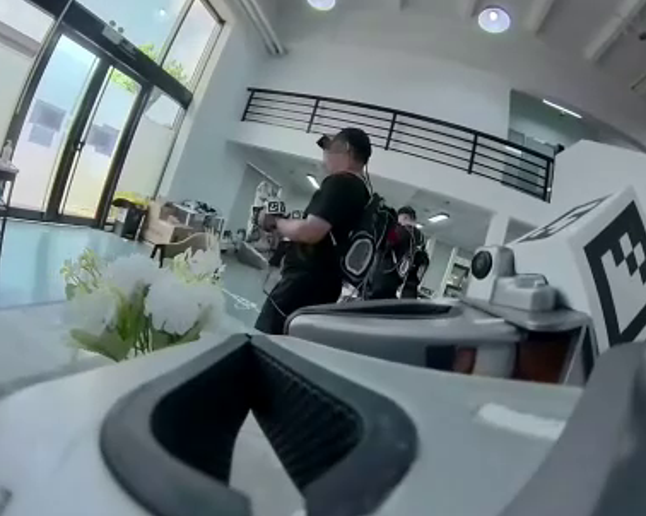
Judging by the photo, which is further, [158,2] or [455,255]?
[455,255]

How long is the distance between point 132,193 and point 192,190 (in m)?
1.13

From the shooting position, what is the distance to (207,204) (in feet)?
15.31

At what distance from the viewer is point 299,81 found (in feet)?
14.27

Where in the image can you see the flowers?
(132, 304)

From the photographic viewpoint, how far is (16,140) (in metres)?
1.26

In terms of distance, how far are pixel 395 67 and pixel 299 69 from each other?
1874 mm

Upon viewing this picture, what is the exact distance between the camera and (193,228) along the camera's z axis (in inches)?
148.99

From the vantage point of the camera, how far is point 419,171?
4.16 meters

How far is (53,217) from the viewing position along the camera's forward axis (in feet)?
6.74

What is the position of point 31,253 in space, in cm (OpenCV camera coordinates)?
(-252.0, 10.4, 137.6)

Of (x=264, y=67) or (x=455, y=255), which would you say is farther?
(x=455, y=255)

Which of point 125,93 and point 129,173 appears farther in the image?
point 129,173

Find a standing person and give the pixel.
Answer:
(340,228)

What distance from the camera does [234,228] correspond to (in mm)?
5957

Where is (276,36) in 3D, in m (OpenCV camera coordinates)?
(-0.671, -4.341, 3.910)

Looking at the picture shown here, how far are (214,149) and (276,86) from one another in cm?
185.7

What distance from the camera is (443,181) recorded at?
162.13 inches

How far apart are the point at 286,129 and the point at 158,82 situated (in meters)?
2.38
